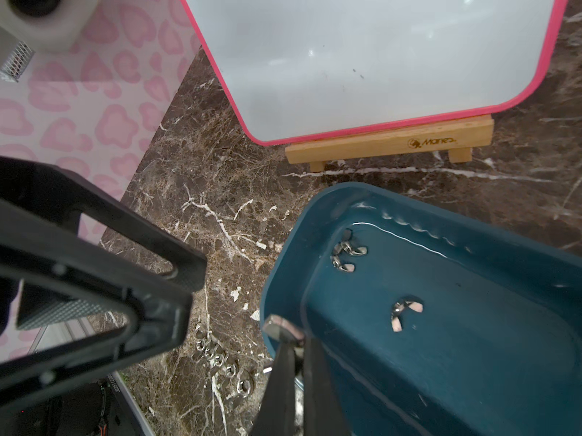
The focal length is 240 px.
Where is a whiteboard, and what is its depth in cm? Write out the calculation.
Position in the image: (325, 68)
Endpoints: (216, 72), (545, 72)
Size in the image = 545 − 216 = 329 px
Actual size ≈ 28.3 cm
Distance = focal length × actual size / size in the image = 240 × 28.3 / 329 = 20.6 cm
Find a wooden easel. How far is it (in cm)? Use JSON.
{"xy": [456, 135], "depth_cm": 20.2}
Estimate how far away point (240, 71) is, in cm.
25.6
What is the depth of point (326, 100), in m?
0.244
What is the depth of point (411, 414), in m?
0.204
